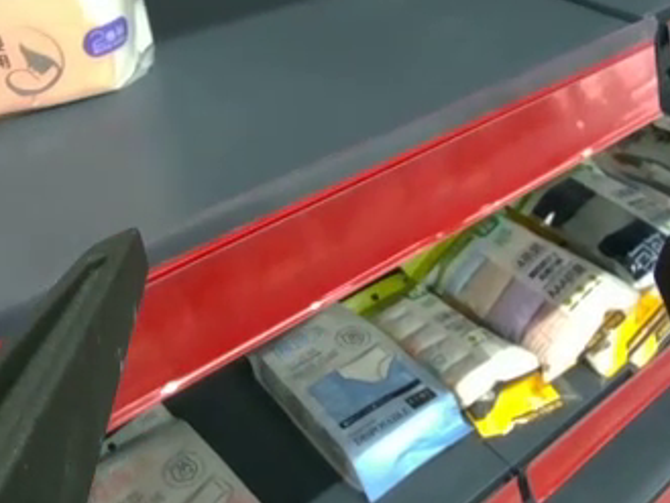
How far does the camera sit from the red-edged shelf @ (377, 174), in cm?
26 cm
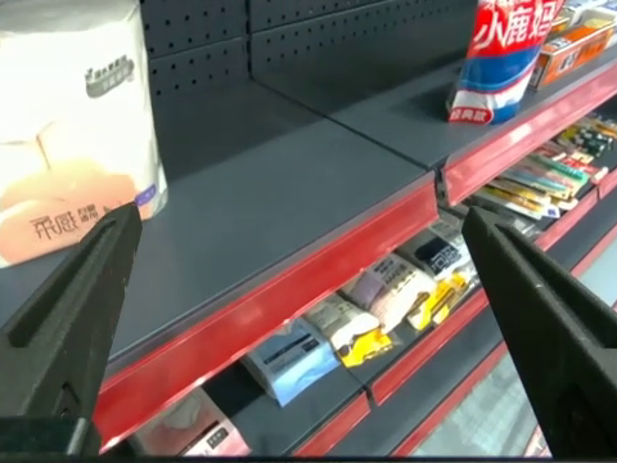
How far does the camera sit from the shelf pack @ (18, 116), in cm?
25 cm
